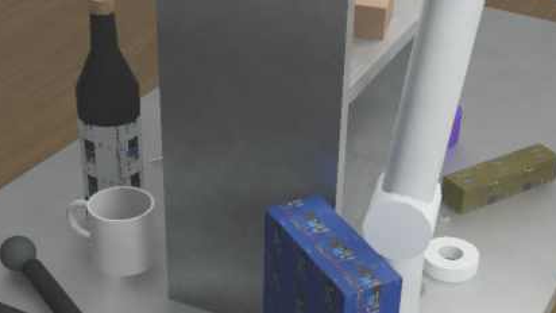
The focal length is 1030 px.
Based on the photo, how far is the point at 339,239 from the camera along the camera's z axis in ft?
3.19

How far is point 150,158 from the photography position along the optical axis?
1496mm

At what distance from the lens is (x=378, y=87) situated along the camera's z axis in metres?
1.43

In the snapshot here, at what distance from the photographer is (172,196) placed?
1.14m

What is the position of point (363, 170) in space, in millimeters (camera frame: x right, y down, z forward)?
(121, 20, 1446)

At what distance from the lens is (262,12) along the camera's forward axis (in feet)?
3.22

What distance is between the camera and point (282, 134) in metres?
1.03

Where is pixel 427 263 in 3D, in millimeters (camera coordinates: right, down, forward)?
(184, 133, 1260)

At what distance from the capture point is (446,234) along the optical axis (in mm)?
1343

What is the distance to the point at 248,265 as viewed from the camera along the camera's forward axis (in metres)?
1.13

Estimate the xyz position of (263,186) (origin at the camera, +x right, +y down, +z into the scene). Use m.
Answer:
(-0.015, 0.032, 1.075)

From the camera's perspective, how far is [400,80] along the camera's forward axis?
141.0cm
